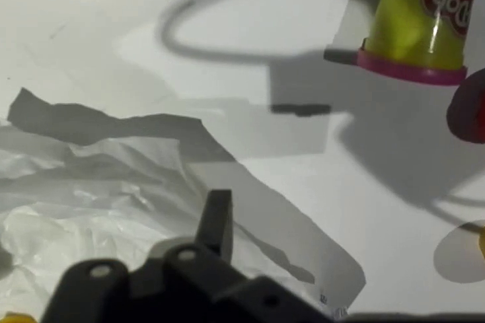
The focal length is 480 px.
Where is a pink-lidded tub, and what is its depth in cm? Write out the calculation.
Pixel: (417, 13)
Opposite edges: (377, 6), (470, 19)
Size in the image = √((470 - 377)² + (19 - 6)²) = 94 px
True size ≈ 4.0 cm
Distance from the camera = focal length · true size / size in the image = 480 · 4.0 / 94 = 20.4 cm
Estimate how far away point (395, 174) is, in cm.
29.2
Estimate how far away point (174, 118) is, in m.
0.27
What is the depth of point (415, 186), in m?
0.30
